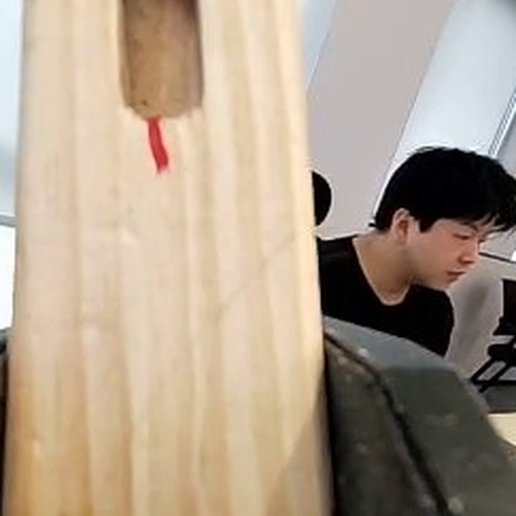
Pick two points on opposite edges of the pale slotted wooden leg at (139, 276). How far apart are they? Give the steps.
Real size ~ 3.9 cm
Edge pixels: (18, 276), (313, 276)
Size in pixels = 313 - 18 = 295 px
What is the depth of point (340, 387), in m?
0.079
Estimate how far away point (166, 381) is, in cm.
8.1
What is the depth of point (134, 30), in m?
0.099
